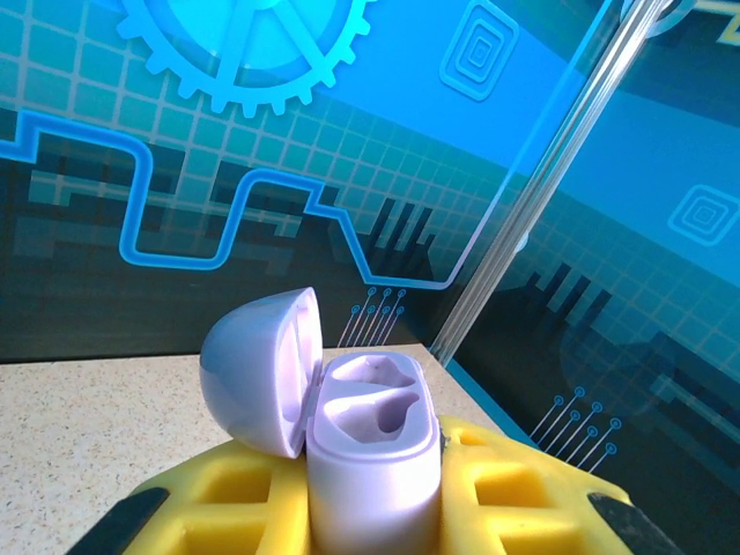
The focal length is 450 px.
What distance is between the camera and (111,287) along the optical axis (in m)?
0.539

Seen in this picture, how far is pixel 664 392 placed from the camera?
2.260 feet

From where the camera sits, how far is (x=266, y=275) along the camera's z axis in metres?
0.655

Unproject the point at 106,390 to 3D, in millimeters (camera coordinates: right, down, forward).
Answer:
(-318, 137, 540)

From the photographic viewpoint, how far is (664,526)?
675 mm

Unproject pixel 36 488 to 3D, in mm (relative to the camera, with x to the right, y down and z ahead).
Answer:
(-310, 197, 415)

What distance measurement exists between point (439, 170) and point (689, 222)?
38.7 centimetres

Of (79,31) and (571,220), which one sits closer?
(79,31)

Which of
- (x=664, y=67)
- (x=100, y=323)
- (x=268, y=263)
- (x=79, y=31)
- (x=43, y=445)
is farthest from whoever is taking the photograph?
(x=664, y=67)

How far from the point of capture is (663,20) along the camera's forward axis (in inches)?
28.43

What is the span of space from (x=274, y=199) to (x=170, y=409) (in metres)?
0.296

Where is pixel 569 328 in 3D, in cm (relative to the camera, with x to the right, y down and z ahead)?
(36.0, 9.4, 80.8)

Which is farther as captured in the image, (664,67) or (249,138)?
(664,67)

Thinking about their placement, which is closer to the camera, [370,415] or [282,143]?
[370,415]

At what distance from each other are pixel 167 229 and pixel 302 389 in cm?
52.3

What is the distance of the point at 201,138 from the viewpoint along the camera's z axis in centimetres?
50.2

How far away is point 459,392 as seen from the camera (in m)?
0.871

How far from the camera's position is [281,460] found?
2.72 inches

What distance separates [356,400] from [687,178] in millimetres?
801

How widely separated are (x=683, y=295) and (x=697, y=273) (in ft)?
0.123

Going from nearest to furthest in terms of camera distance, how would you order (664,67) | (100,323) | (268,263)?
(100,323), (268,263), (664,67)

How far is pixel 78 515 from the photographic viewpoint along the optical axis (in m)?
0.410

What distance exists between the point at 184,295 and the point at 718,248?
759 mm
